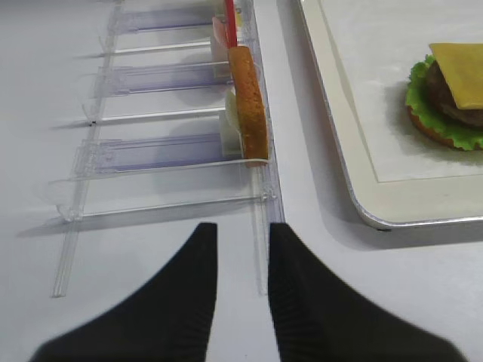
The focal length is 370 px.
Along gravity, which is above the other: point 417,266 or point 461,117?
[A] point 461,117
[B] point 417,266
[A]

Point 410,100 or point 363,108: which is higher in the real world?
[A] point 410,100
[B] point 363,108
[A]

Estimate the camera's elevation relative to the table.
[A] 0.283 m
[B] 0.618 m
[A]

